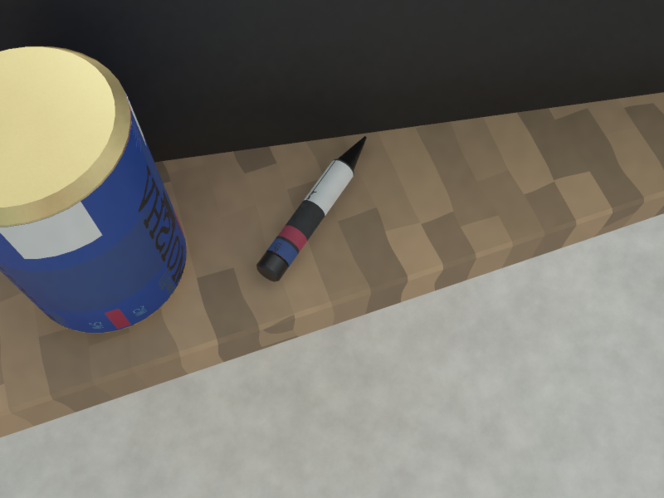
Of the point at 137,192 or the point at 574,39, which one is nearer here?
the point at 137,192

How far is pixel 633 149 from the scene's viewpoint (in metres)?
0.35

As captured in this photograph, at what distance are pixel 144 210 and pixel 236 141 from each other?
10.1 cm

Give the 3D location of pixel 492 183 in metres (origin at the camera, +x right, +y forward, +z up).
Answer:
(0.082, 0.345, 0.034)

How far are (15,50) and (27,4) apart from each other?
23mm

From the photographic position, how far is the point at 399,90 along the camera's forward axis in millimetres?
331

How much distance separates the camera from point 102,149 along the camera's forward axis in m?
0.22

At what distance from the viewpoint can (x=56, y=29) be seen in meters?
0.26

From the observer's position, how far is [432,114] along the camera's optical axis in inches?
13.90

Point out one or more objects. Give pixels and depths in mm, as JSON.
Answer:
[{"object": "can", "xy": [81, 195], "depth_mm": 217}]

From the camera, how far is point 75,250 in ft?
0.78

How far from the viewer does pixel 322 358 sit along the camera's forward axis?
1.27m

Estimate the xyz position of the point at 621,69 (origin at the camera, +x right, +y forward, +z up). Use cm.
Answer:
(14.8, 34.6, 9.2)

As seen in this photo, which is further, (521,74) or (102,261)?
(521,74)

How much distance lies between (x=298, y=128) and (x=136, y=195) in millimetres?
121

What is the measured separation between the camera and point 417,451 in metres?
1.20

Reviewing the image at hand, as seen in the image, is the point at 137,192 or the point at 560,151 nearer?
the point at 137,192

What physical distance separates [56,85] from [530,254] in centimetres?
23.8
